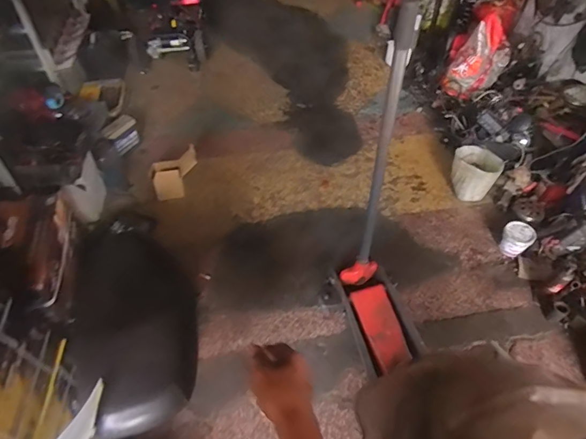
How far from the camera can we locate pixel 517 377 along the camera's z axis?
775 millimetres

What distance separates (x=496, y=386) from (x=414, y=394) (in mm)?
149

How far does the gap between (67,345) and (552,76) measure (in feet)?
8.210

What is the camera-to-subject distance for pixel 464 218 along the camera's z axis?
5.761ft

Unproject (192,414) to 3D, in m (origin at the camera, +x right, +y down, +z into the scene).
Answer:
(-0.321, 0.621, 1.262)

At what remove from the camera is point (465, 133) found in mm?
1921

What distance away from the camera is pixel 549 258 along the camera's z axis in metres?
1.595

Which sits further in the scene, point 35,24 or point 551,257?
point 35,24

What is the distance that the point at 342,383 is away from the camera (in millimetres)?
1324

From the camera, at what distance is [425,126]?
2.211m

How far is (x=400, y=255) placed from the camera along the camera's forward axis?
174.0 centimetres

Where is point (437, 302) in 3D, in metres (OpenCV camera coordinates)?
(0.553, 0.317, 1.518)

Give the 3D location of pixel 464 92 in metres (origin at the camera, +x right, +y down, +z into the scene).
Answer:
(0.931, -0.689, 2.157)

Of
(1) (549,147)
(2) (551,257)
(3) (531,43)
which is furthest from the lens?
(3) (531,43)

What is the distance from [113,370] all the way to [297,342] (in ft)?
2.023

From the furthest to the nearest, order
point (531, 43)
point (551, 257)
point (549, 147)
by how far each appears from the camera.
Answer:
1. point (531, 43)
2. point (549, 147)
3. point (551, 257)

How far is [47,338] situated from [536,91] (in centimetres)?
231.0

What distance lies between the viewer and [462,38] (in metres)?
2.292

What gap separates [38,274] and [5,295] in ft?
0.289

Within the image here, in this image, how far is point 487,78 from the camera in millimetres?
2104

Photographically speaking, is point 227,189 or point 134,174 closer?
point 227,189

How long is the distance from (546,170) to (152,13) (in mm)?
2403

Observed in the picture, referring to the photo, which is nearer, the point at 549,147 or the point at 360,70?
the point at 549,147
